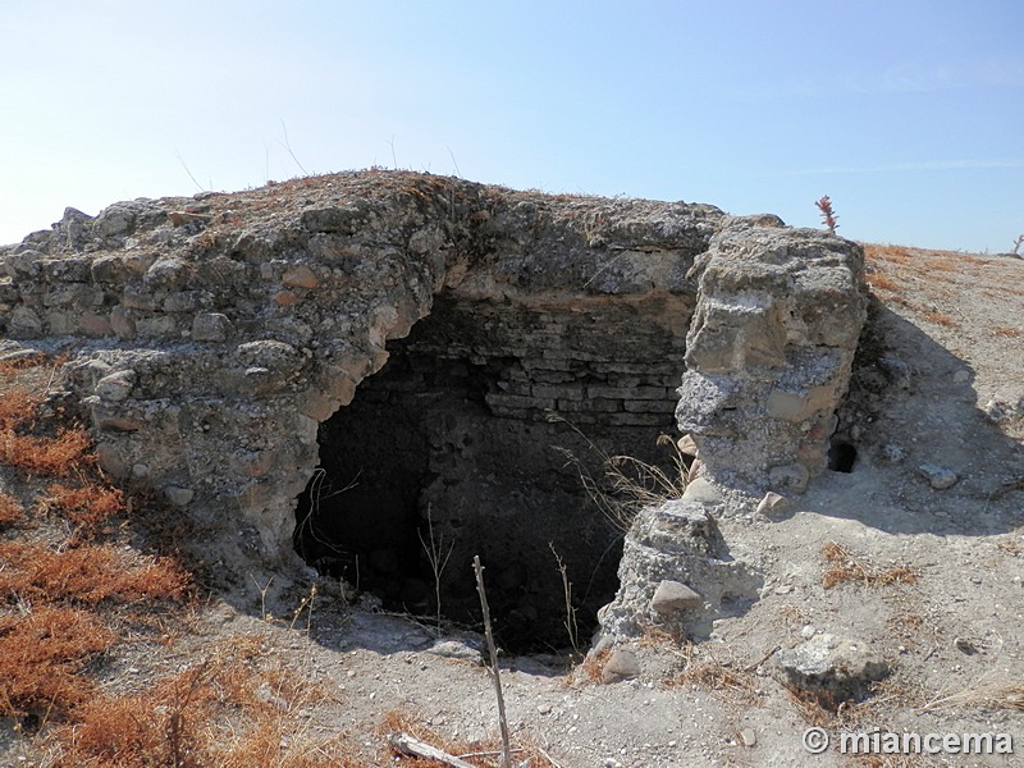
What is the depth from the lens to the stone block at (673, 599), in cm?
387.9
